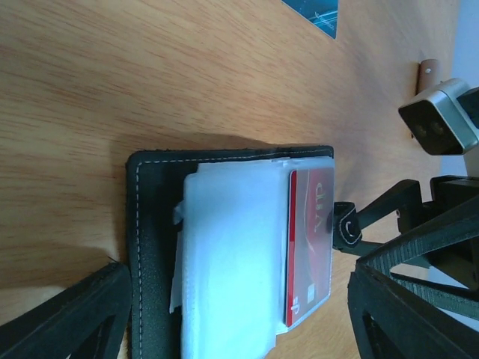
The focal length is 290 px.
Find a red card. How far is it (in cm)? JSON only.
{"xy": [311, 186], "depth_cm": 16.8}
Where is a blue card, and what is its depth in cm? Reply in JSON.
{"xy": [318, 11], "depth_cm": 18.1}
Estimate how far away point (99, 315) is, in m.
0.080
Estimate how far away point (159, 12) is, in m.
0.100
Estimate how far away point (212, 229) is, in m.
0.109
